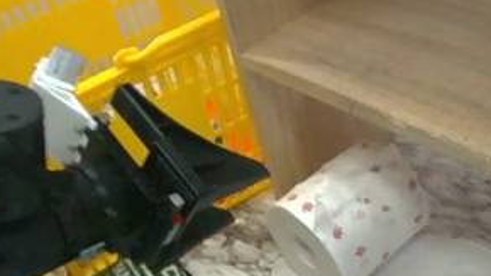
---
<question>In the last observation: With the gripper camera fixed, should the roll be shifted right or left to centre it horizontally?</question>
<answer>Left.</answer>
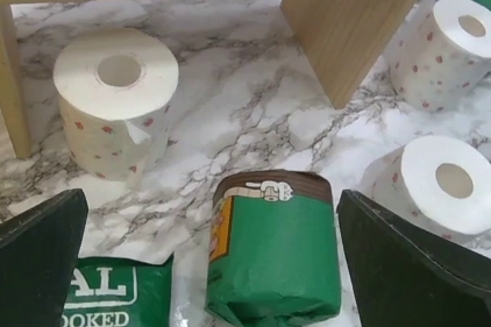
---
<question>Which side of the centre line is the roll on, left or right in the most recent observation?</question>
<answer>Right.</answer>
